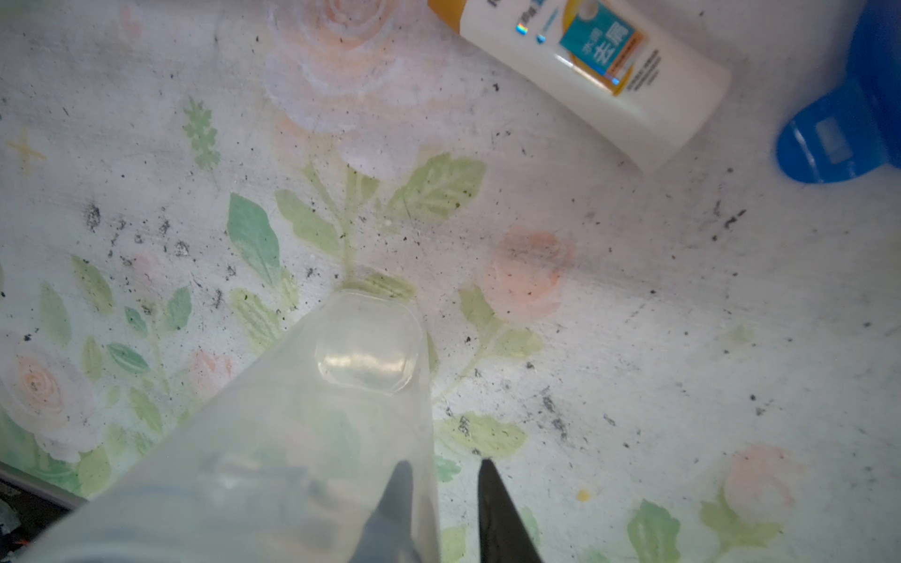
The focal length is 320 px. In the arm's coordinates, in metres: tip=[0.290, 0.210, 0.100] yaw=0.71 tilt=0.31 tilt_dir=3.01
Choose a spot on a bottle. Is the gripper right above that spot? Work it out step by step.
Bottle: pixel (636, 83)
Spot straight below the gripper: (477, 349)
Offset right in the image ≈ 0.060 m
Offset up in the image ≈ 0.116 m
Image right, in the arm's axes = (cos(yaw), sin(yaw)) = (cos(0.71), sin(0.71)) = (0.758, 0.652)
Image up, in the arm's axes = (-sin(yaw), cos(yaw)) = (-0.652, 0.758)
Move = offset right × image right + offset up × image up = 0.060 × (0.758, 0.652) + 0.116 × (-0.652, 0.758) = (-0.030, 0.127) m
Goal = tip + move = (0.290, 0.210) + (-0.030, 0.127) = (0.260, 0.337) m
Distance to move = √((-0.030)² + 0.127²) = 0.130 m
Lined up (within 0.02 m)? 0.130 ≥ 0.02, so no
